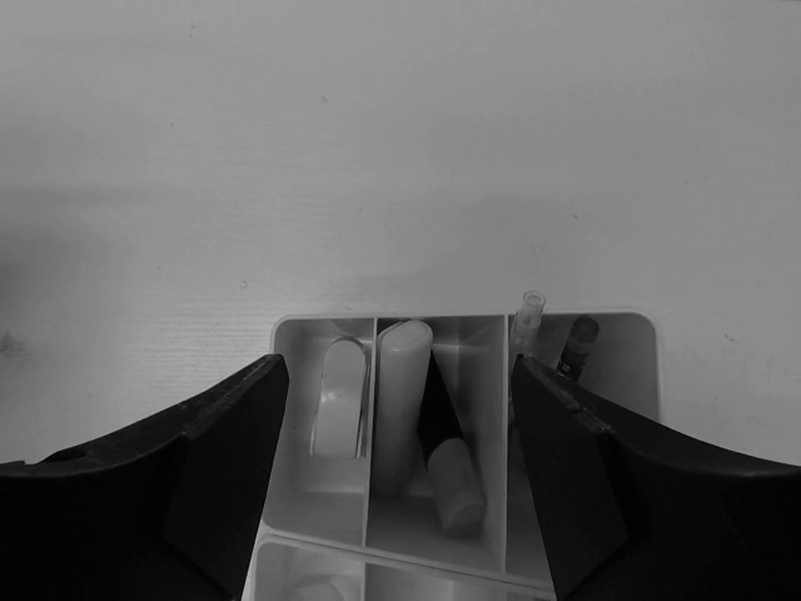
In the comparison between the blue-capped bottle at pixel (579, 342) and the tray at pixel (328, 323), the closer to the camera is the blue-capped bottle.
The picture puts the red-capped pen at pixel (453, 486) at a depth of 20.5 cm.
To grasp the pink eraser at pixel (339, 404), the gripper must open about 2.1 cm.
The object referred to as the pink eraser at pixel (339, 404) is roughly 6.2 cm long.
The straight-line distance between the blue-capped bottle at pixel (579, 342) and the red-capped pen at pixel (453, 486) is 7.9 cm.
